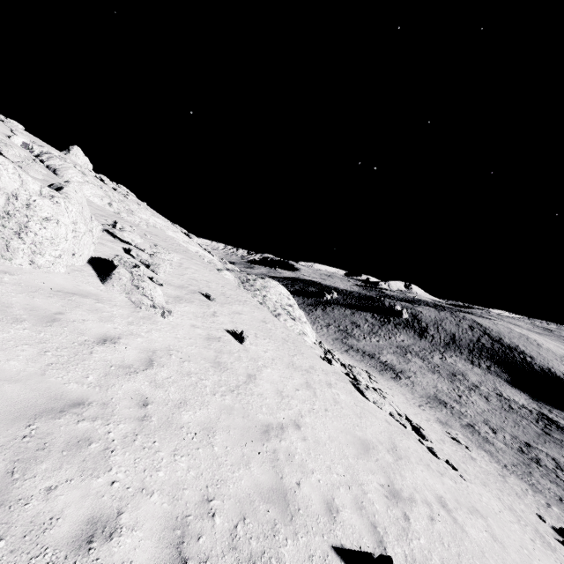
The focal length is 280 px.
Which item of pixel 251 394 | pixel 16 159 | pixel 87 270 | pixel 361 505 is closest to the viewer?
pixel 361 505

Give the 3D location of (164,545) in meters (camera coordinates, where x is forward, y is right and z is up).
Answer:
(3.57, -1.49, -3.34)

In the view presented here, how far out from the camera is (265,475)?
5.50m

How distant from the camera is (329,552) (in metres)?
4.67

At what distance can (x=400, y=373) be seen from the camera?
4719cm

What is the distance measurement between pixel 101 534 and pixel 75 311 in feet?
17.0

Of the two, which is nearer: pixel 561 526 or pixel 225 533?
pixel 225 533

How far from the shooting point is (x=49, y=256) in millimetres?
7680

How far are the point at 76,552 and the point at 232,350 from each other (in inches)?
275

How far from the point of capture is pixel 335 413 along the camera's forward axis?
33.1ft

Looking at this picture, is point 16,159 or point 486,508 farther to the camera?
point 16,159

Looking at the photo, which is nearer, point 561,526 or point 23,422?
point 23,422

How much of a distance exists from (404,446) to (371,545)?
24.9ft

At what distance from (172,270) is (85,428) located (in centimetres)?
1086

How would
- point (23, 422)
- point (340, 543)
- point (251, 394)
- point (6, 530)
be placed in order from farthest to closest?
1. point (251, 394)
2. point (340, 543)
3. point (23, 422)
4. point (6, 530)

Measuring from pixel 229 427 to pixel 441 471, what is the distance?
36.4 ft

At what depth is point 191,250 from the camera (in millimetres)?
23484

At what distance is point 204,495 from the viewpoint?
14.6 ft

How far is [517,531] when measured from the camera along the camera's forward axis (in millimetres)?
11578

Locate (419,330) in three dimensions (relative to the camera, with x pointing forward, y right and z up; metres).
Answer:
(75.06, 36.71, -13.02)

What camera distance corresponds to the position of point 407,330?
74188mm

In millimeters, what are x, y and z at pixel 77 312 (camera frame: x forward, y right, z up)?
(6969, -5041, -751)

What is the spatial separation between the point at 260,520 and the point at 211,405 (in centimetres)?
258
